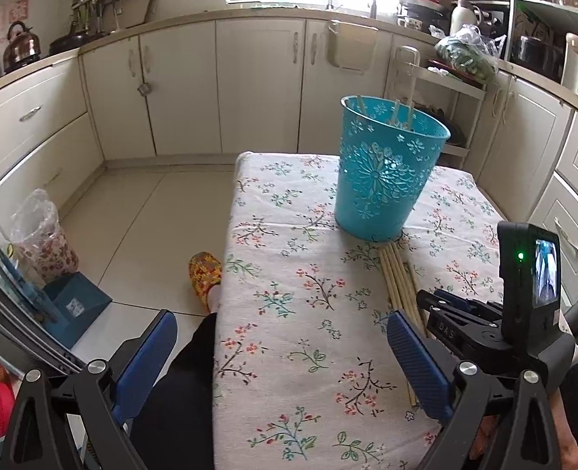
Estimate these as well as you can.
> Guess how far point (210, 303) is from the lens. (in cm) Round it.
65
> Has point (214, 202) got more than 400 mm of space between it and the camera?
yes
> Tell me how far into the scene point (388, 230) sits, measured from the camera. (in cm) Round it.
31
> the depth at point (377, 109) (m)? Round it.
0.31
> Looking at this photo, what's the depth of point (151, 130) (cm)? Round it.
110
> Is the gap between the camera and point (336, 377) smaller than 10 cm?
no
